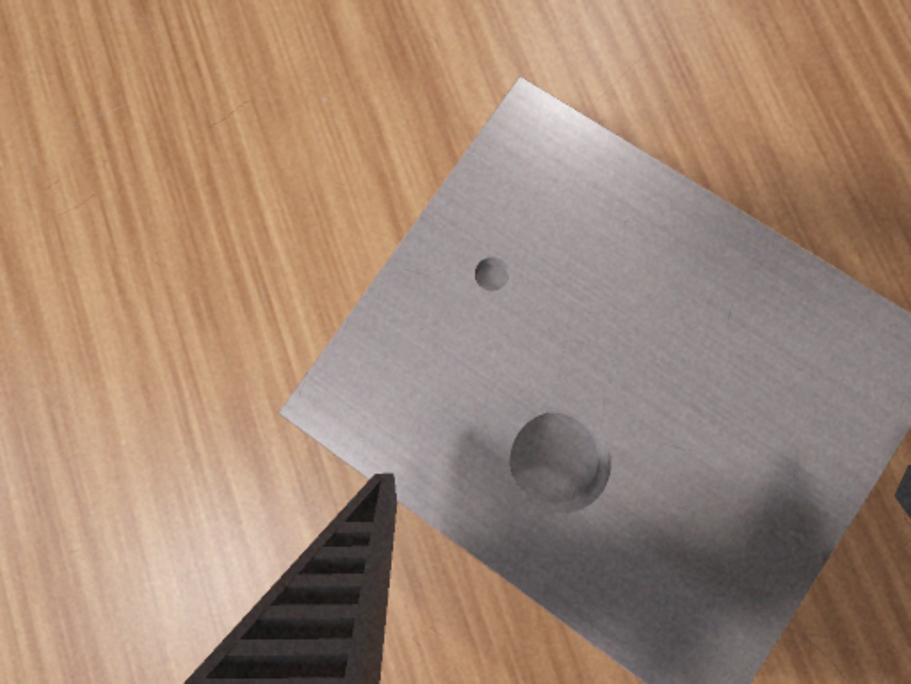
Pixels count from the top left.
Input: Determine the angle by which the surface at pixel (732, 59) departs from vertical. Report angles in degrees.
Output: ~90 degrees
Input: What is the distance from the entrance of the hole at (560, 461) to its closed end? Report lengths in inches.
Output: ~0.7 inches
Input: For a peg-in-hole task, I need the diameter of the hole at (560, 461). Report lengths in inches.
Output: ~0.8 inches
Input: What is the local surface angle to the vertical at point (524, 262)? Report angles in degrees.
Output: ~90 degrees
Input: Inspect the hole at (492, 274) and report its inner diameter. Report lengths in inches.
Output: ~0.3 inches
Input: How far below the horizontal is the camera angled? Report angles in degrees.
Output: ~82 degrees
